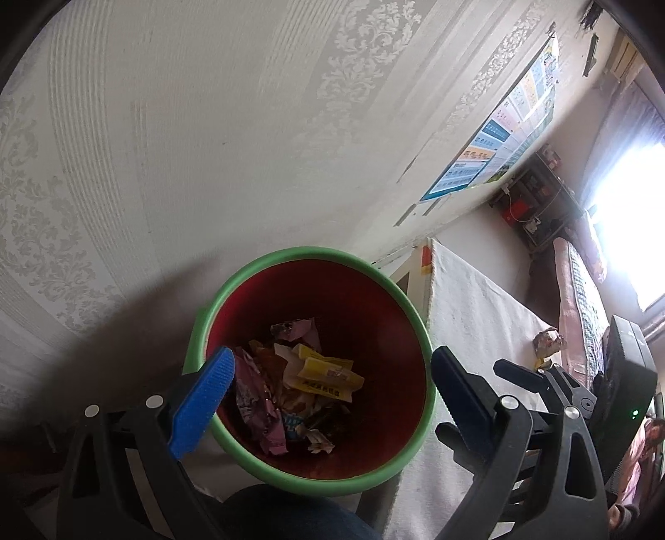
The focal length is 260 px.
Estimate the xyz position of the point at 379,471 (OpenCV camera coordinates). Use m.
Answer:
(0.037, 0.154, 0.161)

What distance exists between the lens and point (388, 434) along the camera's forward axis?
246mm

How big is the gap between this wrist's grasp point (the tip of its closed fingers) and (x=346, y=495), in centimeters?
13.1

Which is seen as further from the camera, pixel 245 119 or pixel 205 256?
pixel 205 256

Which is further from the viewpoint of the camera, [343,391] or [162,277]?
[343,391]

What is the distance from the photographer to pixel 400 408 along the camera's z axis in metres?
0.265

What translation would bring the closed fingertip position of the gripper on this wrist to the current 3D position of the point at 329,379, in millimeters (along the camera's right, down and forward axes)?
(-4, 95, 188)

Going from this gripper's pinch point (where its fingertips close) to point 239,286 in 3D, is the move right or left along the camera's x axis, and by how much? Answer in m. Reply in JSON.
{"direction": "left", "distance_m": 0.090}

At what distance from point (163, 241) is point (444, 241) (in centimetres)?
134.1

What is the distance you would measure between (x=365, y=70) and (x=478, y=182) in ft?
3.217

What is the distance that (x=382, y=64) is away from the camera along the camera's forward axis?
0.160 m

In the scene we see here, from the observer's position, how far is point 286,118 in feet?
0.550

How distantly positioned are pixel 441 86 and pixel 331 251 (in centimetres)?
25.2

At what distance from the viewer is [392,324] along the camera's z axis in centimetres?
30.2

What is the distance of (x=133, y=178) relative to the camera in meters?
0.121

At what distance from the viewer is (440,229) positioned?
1.229 metres

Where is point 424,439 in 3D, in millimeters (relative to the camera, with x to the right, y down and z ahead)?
(83, 146, 191)

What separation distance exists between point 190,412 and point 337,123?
0.240 meters

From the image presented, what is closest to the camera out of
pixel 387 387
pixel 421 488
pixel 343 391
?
pixel 421 488

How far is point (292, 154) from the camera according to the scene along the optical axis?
0.210 metres

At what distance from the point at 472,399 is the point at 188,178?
0.213 m

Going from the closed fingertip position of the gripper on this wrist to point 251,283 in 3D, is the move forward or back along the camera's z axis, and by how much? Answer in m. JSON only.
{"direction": "forward", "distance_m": 0.123}

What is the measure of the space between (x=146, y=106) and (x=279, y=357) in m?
0.302

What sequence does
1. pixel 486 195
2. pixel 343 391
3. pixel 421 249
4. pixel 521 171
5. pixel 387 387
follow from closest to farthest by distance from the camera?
pixel 387 387, pixel 343 391, pixel 421 249, pixel 486 195, pixel 521 171

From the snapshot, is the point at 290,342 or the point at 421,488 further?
the point at 290,342

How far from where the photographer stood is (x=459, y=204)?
1.018m

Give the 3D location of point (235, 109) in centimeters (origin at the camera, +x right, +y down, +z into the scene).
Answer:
(-6.5, -11.4, 13.4)
